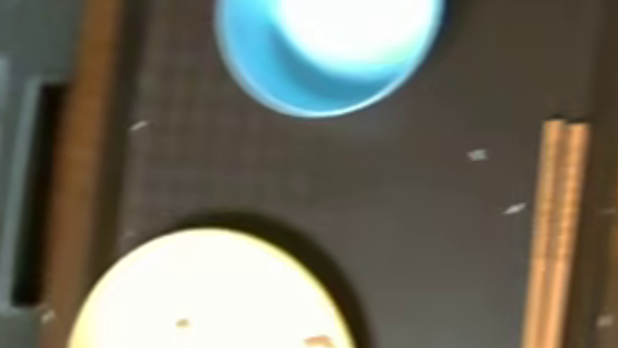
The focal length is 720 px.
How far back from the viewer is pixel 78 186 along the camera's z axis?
46.9 cm

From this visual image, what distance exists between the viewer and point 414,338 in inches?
15.40

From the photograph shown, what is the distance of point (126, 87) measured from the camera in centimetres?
46.4

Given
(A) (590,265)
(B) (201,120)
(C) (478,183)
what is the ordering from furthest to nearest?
(B) (201,120)
(C) (478,183)
(A) (590,265)

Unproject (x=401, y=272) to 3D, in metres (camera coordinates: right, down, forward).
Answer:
(0.052, 0.055, 0.397)

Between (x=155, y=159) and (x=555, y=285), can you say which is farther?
(x=155, y=159)

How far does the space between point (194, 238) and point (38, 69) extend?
14.9 cm

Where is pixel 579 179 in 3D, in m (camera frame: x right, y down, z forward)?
(0.141, 0.003, 0.369)

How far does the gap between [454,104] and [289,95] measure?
9.2 centimetres

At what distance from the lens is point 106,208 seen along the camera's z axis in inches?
18.14

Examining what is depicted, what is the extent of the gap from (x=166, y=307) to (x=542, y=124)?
0.24m

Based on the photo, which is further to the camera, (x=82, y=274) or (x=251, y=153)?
(x=82, y=274)

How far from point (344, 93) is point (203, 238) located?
4.67 inches

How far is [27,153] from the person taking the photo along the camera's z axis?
0.46 m

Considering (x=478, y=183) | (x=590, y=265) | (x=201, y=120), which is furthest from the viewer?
(x=201, y=120)

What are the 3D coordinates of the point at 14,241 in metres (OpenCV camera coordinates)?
(-0.185, 0.042, 0.450)

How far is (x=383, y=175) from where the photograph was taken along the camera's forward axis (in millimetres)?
406

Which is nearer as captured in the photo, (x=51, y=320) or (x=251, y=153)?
(x=251, y=153)

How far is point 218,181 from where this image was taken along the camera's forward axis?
43.8 centimetres

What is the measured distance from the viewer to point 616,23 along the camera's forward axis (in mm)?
373

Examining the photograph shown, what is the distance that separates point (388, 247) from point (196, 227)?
0.12 meters

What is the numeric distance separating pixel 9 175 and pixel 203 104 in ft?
0.42

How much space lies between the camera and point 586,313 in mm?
363
